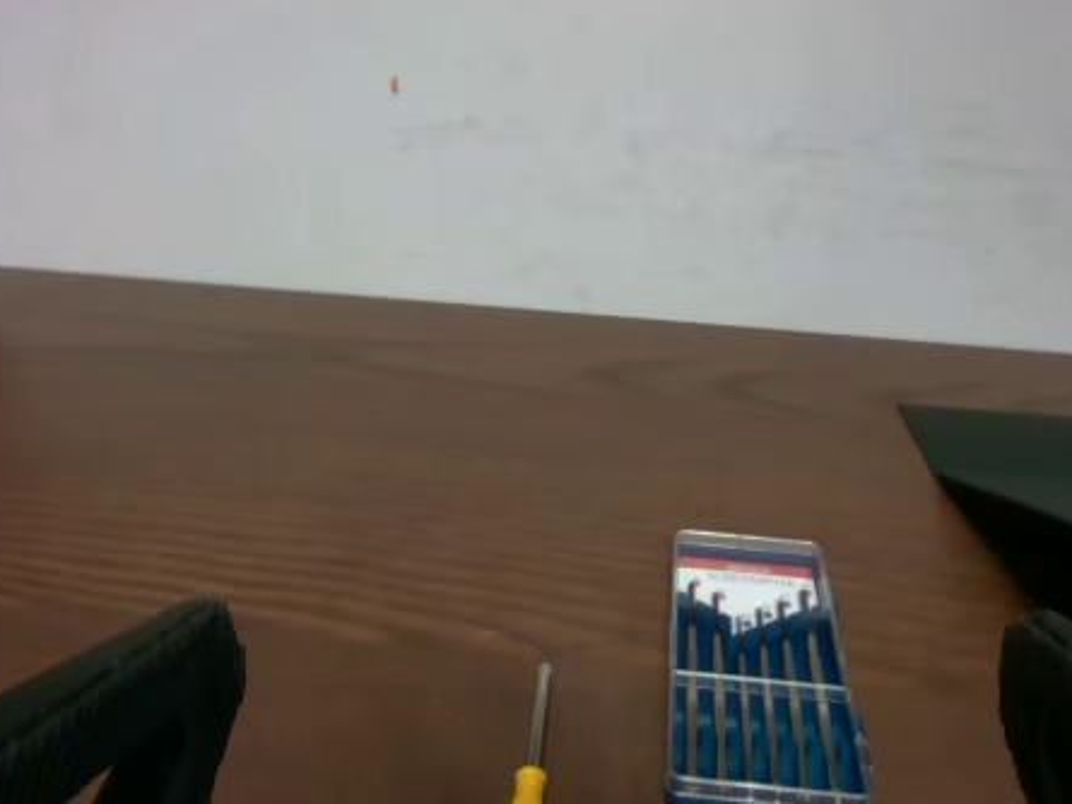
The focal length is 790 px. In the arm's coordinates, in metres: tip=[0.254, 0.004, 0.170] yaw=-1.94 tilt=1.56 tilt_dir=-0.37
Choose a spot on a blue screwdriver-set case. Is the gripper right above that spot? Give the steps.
Blue screwdriver-set case: pixel (767, 732)
Going straight down, the gripper lands: below the picture
Offset right in the picture ≈ 0.062 m
Offset up in the picture ≈ 0.122 m
Picture right, in the arm's axes = (cos(yaw), sin(yaw)) = (cos(-1.94), sin(-1.94)) = (-0.361, -0.933)
Picture up, in the arm's axes = (-sin(yaw), cos(yaw)) = (0.933, -0.361)
Move = offset right × picture right + offset up × picture up = 0.062 × (-0.361, -0.933) + 0.122 × (0.933, -0.361) = (0.091, -0.102) m
Goal = tip + move = (0.254, 0.004) + (0.091, -0.102) = (0.345, -0.098) m
Distance to move = √(0.091² + (-0.102)²) = 0.137 m
Lined up (within 0.02 m)? 0.137 ≥ 0.02, so no
